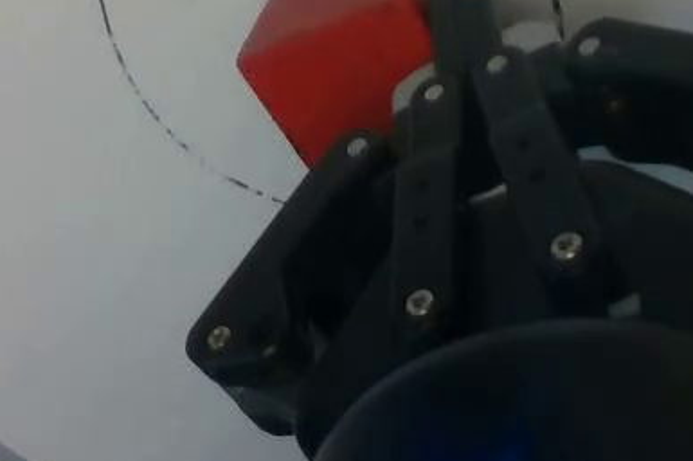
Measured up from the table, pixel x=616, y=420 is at 7.4 in.
